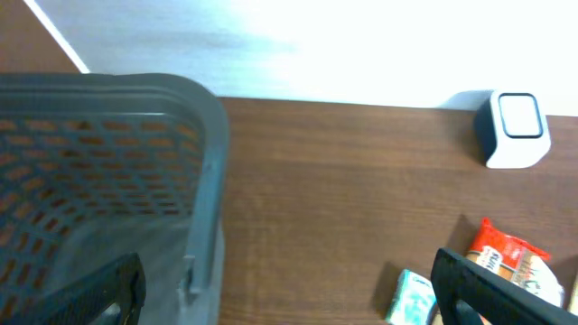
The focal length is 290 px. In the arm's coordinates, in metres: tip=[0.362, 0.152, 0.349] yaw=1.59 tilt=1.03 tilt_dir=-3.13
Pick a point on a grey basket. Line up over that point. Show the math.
Grey basket: at (115, 139)
Where the gripper would land: below the image
Gap right in the image ≈ -0.171 m
Gap up in the image ≈ 0.153 m
Image right, in the arm's axes = (cos(yaw), sin(yaw)) = (cos(1.59), sin(1.59)) = (-0.019, 1.000)
Image up, in the arm's axes = (-sin(yaw), cos(yaw)) = (-1.000, -0.019)
Move = gap right × image right + gap up × image up = -0.171 × (-0.019, 1.000) + 0.153 × (-1.000, -0.019) = (-0.150, -0.174) m
Target = tip + move = (0.362, 0.152) + (-0.150, -0.174) = (0.212, -0.022) m
Length of the move = √((-0.150)² + (-0.174)²) = 0.230 m
Lined up before moving (within 0.02 m)? 0.230 ≥ 0.02, so no
